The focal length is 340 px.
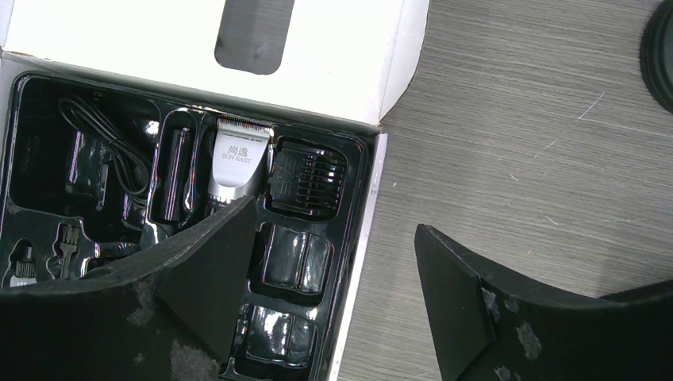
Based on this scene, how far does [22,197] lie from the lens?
245 millimetres

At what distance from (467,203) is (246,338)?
0.201 meters

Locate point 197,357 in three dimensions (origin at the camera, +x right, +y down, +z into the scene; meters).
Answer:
(-0.038, 0.045, 0.092)

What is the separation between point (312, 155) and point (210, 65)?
0.289 ft

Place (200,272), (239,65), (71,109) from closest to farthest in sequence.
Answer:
(200,272) < (239,65) < (71,109)

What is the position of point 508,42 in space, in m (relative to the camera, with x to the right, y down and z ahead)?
(0.135, -0.118, 0.270)

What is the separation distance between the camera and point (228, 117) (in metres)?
0.241

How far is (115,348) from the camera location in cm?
6.0

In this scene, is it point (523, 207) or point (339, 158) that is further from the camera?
point (523, 207)

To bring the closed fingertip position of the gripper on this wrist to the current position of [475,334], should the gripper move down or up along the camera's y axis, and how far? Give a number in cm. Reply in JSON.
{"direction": "down", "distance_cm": 1.9}

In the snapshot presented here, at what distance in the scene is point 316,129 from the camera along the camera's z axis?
0.754 feet

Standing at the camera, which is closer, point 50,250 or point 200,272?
point 200,272

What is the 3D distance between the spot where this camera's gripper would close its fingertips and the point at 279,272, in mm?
108

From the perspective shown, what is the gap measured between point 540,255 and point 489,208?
0.058m

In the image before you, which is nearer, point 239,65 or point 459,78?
point 239,65

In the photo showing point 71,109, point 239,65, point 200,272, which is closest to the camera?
point 200,272

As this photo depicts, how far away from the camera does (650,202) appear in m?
0.273

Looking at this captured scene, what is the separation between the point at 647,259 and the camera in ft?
0.906

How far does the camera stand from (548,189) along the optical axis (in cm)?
27.6

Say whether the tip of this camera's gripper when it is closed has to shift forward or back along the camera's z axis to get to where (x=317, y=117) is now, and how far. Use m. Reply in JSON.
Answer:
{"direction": "forward", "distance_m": 0.077}

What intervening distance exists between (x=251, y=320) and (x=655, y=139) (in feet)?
1.125

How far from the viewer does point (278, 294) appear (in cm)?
24.4

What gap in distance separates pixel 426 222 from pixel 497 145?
8.4 centimetres

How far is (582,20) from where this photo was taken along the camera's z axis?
0.871 feet

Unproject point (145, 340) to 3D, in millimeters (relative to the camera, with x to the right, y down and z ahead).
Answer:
(-39, 30, 68)

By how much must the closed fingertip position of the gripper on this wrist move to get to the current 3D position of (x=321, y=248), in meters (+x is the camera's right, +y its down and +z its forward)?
(-0.009, 0.023, 0.089)

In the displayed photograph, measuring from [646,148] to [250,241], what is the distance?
313mm
